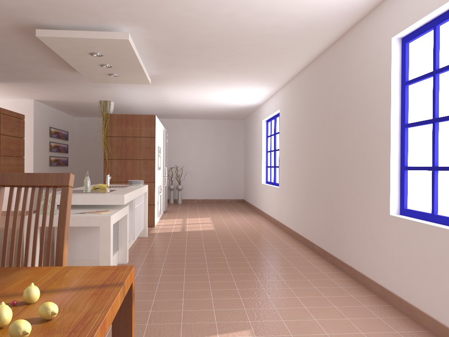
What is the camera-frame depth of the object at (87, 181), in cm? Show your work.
Opposite edges: (87, 170), (87, 192)
Real span across the view ≈ 23.2 cm
Apparent span = 192 − 170 = 22 px
Focal length ≈ 390 px
Distance = focal length × real span ÷ apparent span = 390 × 23.2 ÷ 22 = 411.3 cm
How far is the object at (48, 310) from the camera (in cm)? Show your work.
Opposite edges: (38, 310), (58, 310)
Real span across the view ≈ 4.6 cm
Apparent span = 58 − 38 = 20 px
Distance = focal length × real span ÷ apparent span = 390 × 4.6 ÷ 20 = 89.7 cm
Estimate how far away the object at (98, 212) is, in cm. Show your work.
Opposite edges: (81, 213), (112, 211)
Real span across the view ≈ 29.8 cm
Apparent span = √((112 − 81)² + (213 − 211)²) = 31 px
Distance = focal length × real span ÷ apparent span = 390 × 29.8 ÷ 31 = 374.9 cm
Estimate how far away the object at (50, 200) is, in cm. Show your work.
Opposite edges: (51, 189), (48, 215)
Real span across the view ≈ 23.2 cm
Apparent span = √((51 − 48)² + (215 − 189)²) = 26 px
Distance = focal length × real span ÷ apparent span = 390 × 23.2 ÷ 26 = 348.0 cm
